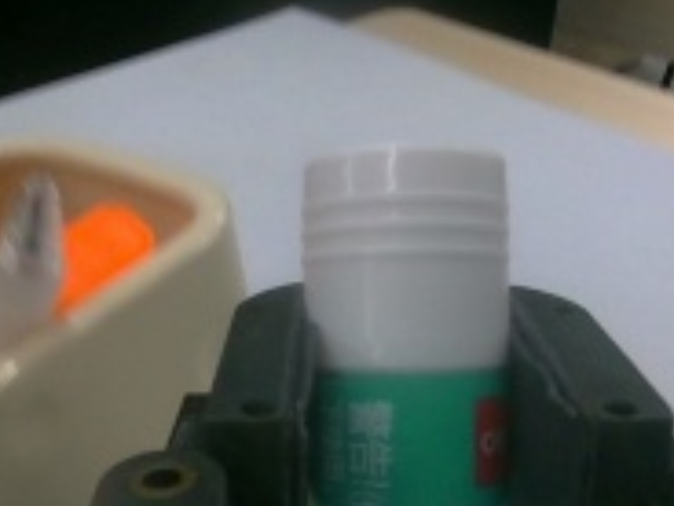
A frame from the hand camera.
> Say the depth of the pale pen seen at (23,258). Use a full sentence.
Along the camera's viewing axis, the pale pen seen at (23,258) is 12.3 centimetres out.
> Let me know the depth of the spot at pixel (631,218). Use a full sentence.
The spot at pixel (631,218) lies at roughly 34.1 centimetres from the camera.
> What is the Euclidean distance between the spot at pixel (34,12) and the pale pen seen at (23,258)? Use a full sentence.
As the crow flies, the spot at pixel (34,12) to the pale pen seen at (23,258) is 72.9 centimetres.
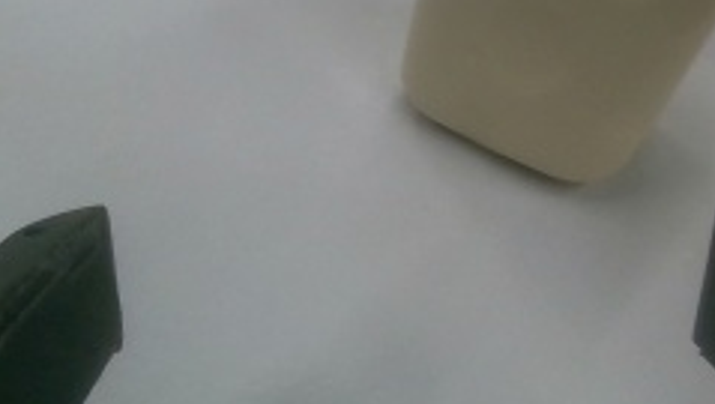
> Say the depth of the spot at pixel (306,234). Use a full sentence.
Along the camera's viewing axis, the spot at pixel (306,234) is 18.3 centimetres out.
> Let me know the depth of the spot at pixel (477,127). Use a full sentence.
The spot at pixel (477,127) lies at roughly 20.9 centimetres from the camera.
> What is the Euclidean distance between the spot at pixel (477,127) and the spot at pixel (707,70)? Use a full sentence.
As the crow flies, the spot at pixel (477,127) to the spot at pixel (707,70) is 14.4 centimetres.
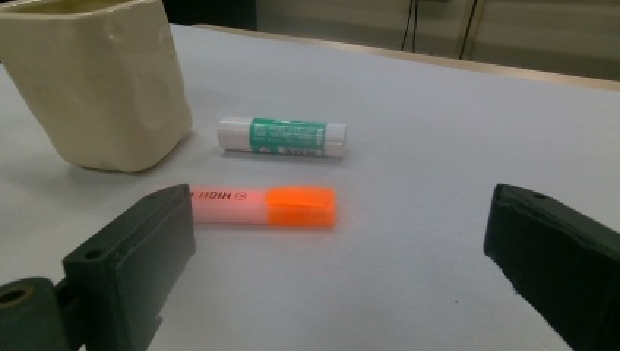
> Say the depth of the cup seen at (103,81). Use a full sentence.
Along the camera's viewing axis, the cup seen at (103,81) is 18.3 centimetres out.
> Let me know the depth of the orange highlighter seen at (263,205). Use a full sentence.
The orange highlighter seen at (263,205) lies at roughly 18.3 centimetres from the camera.
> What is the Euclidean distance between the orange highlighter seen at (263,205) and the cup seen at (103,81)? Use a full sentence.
As the crow flies, the orange highlighter seen at (263,205) to the cup seen at (103,81) is 11.8 centimetres.
